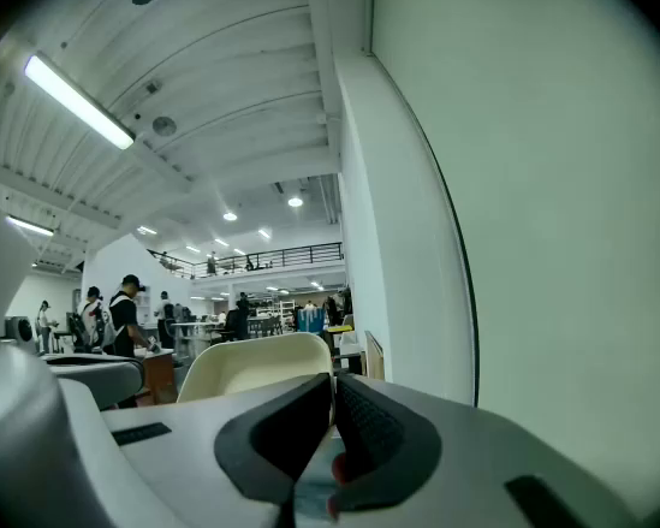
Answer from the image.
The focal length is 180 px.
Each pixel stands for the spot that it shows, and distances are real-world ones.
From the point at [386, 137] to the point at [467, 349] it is 72.1cm.
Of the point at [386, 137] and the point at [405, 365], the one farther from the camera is the point at [386, 137].
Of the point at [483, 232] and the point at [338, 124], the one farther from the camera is the point at [338, 124].
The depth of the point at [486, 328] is 33.2cm.
